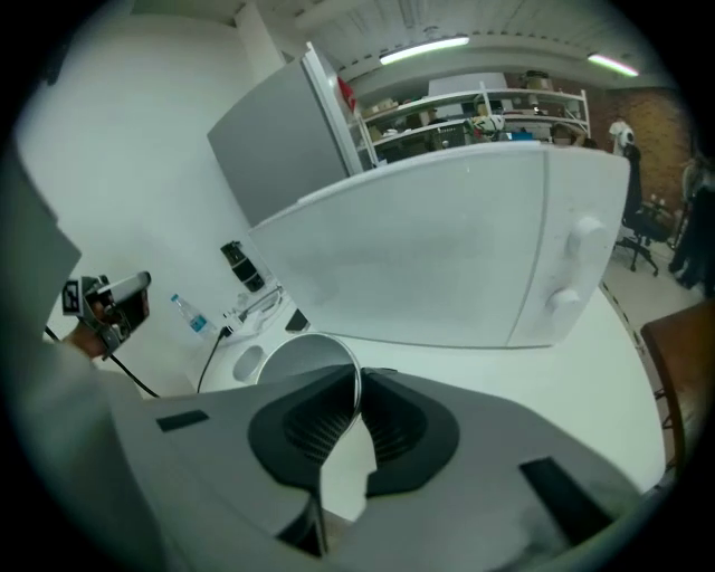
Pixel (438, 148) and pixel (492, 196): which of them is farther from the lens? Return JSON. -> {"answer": "pixel (438, 148)"}
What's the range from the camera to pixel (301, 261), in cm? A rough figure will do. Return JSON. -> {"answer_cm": 23}
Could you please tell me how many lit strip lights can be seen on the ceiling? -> There are two lit strip lights on the ceiling.
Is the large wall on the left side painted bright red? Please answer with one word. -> No
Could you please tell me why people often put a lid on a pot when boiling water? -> A lid traps heat, so the water boils faster and less energy is used.
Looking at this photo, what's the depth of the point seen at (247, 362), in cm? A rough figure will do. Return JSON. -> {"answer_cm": 28}
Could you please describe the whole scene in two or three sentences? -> A grey gripper with black ribbed fingers reaches over a white table, with a round-rimmed object between its fingers. A white appliance with two knobs stands on the table, and a plastic bottle and some cables are off to the left. Behind it are cluttered shelves, an office chair and a brick wall.
